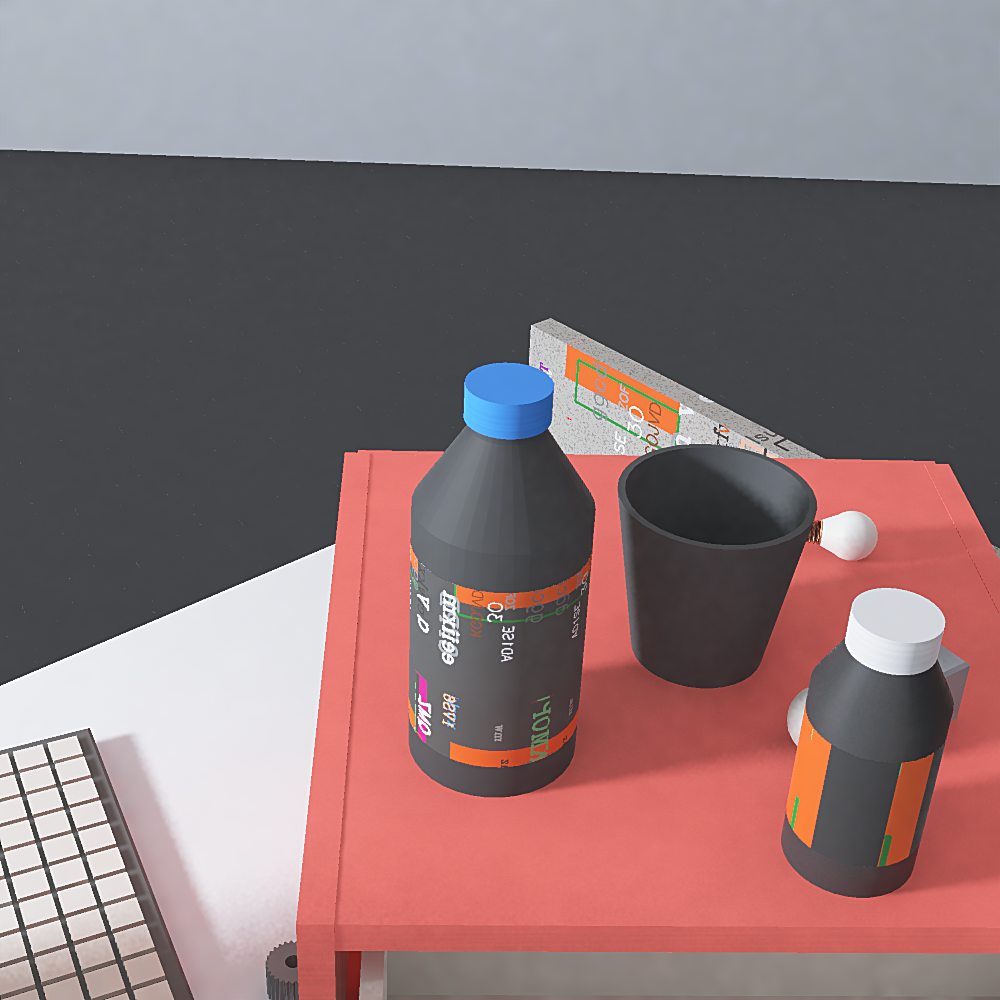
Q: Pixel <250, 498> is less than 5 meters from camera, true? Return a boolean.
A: True
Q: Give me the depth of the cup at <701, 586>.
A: Around 0.603 meters
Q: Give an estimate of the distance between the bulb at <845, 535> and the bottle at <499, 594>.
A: Around 0.238 meters
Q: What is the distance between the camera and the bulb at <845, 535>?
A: Around 0.710 meters
